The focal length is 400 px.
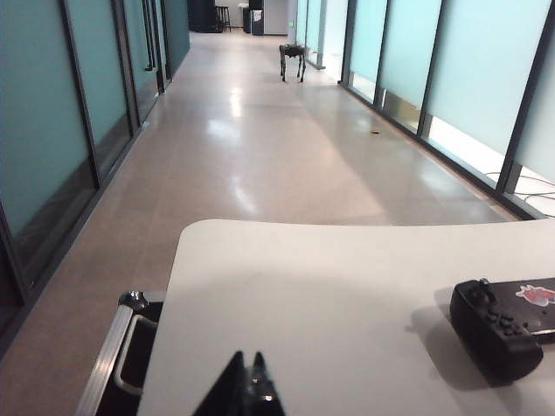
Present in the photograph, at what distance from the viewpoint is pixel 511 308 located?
0.41 m

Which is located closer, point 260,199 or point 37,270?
point 37,270

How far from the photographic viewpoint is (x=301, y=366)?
372 mm

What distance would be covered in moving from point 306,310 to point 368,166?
2.43 metres

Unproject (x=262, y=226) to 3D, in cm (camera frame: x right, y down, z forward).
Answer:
(-2.2, 2.8, 59.6)

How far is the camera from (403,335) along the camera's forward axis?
412mm

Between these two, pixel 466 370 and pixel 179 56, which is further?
pixel 179 56

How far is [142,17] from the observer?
11.591 feet

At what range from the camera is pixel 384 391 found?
352 mm

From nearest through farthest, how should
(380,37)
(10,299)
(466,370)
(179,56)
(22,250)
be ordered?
(466,370), (10,299), (22,250), (380,37), (179,56)

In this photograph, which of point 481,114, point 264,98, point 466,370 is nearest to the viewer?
point 466,370

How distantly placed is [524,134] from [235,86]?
11.972 feet

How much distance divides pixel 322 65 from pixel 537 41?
169.56 inches

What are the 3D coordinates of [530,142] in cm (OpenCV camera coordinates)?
(132.8, -34.6, 206.3)

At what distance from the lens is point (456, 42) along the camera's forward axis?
2.69 meters

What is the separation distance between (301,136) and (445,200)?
1.40 meters

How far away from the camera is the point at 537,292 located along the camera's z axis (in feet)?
1.43

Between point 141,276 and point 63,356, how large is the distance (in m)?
0.42

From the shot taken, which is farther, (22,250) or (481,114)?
(481,114)

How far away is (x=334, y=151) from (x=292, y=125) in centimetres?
73.2

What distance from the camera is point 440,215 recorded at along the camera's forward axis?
2.13 m

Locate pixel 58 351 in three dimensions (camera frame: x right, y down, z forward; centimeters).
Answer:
(-69.2, 45.6, 127.6)

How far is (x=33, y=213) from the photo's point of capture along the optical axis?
1.53 metres
